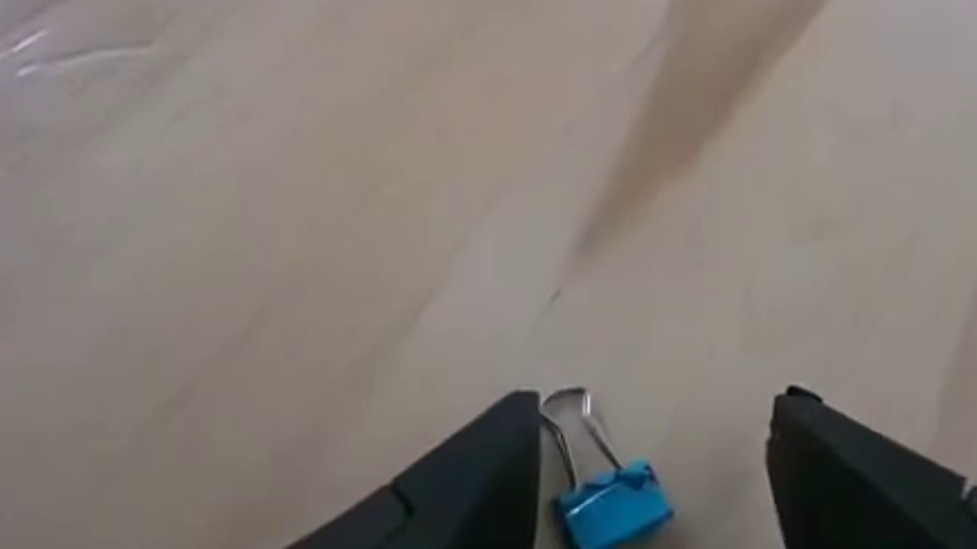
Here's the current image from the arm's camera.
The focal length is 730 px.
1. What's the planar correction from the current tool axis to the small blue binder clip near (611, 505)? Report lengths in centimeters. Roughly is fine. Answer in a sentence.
I'd say 1 cm to the left and 1 cm down.
